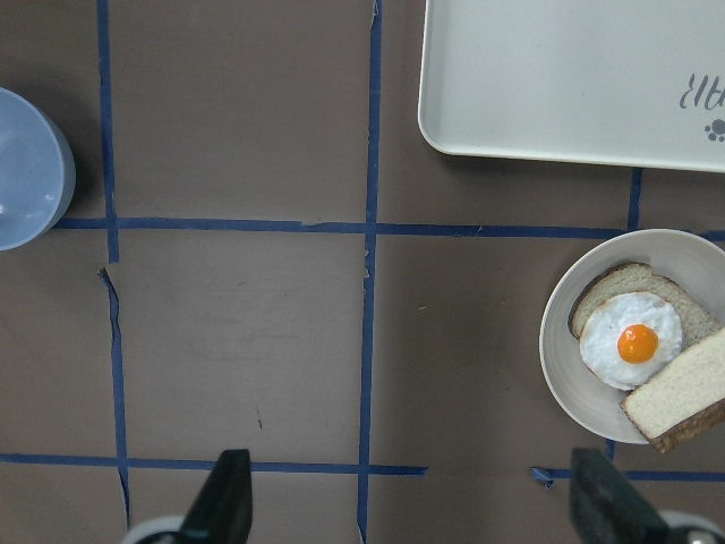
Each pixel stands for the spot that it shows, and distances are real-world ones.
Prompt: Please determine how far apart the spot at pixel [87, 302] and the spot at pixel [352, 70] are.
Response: It comes to 32.7 centimeters.

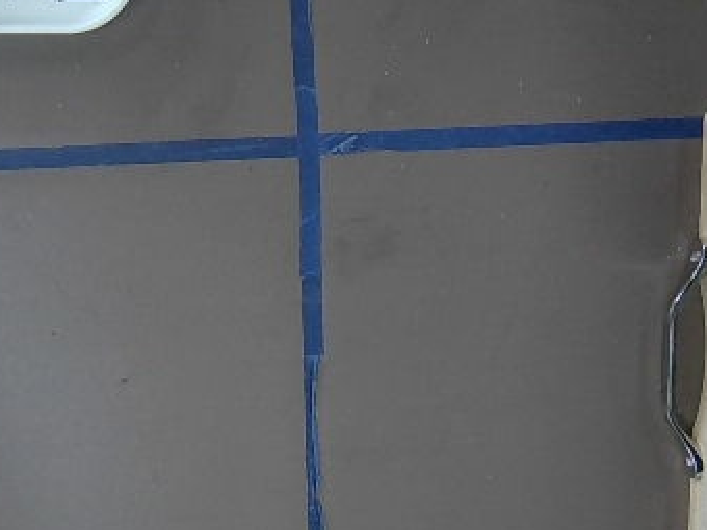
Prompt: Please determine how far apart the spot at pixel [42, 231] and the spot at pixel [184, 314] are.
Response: It comes to 7.7 centimeters.

